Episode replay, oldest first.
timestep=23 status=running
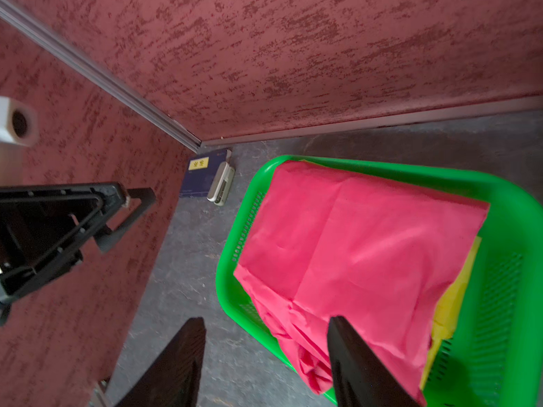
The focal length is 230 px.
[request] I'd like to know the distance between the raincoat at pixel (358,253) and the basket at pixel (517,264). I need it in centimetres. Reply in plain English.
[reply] Approximately 13.9 centimeters.
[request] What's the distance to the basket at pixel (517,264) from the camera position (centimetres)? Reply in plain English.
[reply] 22.8 centimeters from the camera.
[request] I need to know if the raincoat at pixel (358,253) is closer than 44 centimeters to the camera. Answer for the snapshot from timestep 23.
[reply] Yes.
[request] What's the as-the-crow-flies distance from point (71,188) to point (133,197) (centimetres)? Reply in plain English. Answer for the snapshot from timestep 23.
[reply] It comes to 10.0 centimeters.
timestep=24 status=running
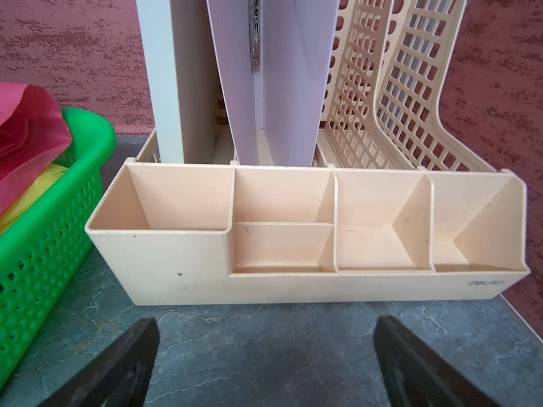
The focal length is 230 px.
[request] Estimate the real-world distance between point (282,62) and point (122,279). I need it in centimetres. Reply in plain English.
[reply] Roughly 24.5 centimeters in a straight line.
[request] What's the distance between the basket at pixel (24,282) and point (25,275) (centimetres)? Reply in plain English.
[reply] roughly 0.6 centimeters
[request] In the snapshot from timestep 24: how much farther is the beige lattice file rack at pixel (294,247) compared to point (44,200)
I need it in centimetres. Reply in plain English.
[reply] 6.6 centimeters more distance.
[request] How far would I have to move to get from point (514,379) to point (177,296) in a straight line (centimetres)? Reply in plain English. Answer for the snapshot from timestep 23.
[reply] Best guess: 59.9 centimeters.
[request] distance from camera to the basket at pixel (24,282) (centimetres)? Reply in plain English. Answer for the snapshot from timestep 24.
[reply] I'd say 14.4 centimeters.
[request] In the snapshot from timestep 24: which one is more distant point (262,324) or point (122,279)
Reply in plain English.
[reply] Point (262,324) lies farther out.
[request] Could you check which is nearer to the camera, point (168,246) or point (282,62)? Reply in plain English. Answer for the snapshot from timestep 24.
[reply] Point (168,246), by the look of it.
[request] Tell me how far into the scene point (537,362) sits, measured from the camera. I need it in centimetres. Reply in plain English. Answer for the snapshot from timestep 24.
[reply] It's 19.2 centimeters away.
